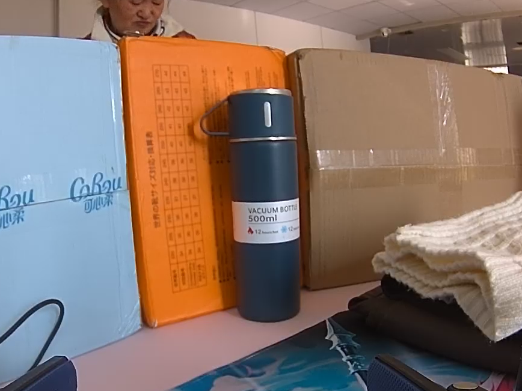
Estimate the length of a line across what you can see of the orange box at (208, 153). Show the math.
Physical size ≈ 28.6 cm
Edge pixels: (201, 40), (219, 310)
Size in pixels = √((219 - 201)² + (310 - 40)²) = 271 px
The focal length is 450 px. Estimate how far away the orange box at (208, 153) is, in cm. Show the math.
Distance = focal length · physical size / size in pixels = 450 · 28.6 / 271 = 47.5 cm
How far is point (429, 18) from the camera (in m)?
4.63
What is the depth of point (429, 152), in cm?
52.0
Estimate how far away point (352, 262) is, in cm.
52.3
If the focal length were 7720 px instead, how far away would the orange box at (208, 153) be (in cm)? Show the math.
Distance = focal length · physical size / size in pixels = 7720 · 28.6 / 271 = 814.7 cm
